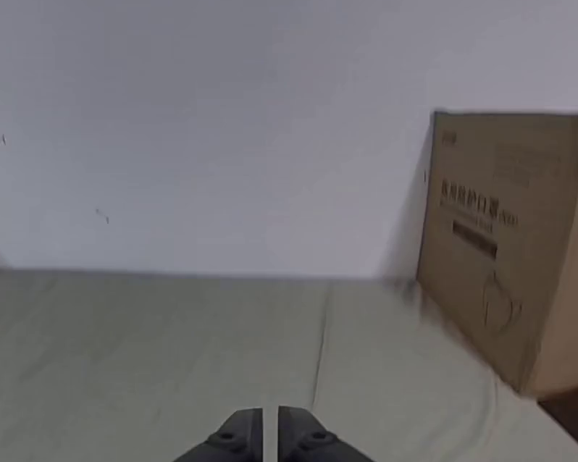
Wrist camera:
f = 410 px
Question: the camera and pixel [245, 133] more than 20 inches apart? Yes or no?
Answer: Yes

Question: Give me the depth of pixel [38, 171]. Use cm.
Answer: Looks like 103.0 centimeters.

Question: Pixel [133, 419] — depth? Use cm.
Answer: Close to 53.7 centimeters.

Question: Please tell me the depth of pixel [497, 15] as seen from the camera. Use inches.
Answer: That's 40.4 inches.

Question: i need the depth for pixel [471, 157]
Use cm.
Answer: The depth is 89.2 centimeters.

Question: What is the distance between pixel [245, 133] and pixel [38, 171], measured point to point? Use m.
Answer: Straight line: 0.608 meters.

